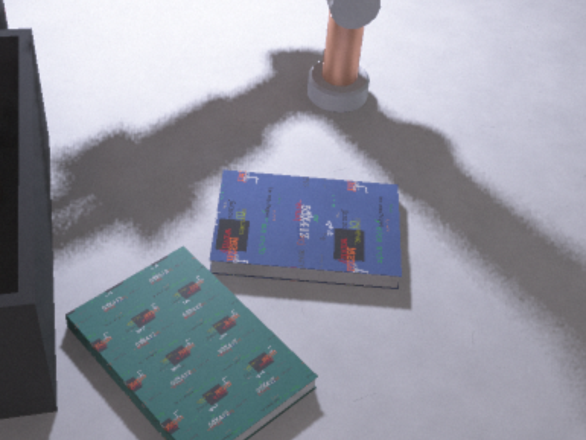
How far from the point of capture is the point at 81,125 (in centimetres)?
119.0

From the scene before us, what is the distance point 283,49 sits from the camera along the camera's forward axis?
52.45 inches

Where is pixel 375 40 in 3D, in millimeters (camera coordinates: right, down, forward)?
(123, -268, 1363)

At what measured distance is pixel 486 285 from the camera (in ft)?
3.45

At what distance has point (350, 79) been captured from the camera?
48.20 inches

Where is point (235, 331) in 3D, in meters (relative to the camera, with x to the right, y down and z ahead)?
(-0.060, 0.115, 0.958)

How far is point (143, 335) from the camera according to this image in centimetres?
94.7

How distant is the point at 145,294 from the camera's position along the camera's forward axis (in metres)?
0.98

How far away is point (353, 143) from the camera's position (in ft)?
3.94

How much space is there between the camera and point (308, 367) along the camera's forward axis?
934 mm
